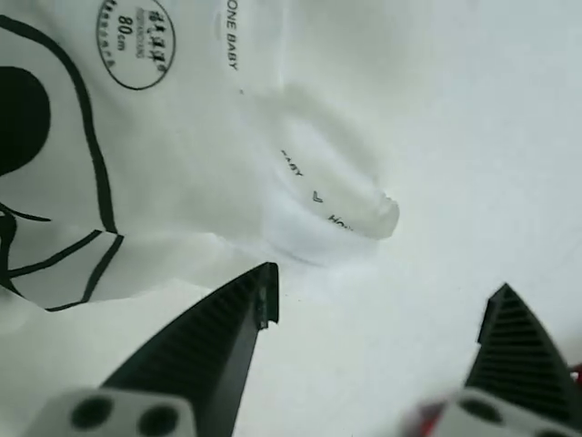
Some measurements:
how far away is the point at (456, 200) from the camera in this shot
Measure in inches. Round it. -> 7
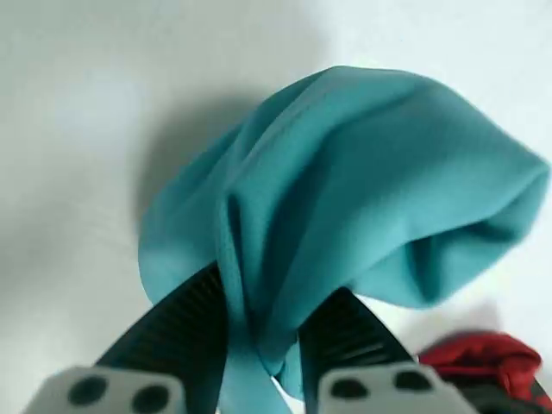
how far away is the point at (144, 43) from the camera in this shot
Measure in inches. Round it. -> 8
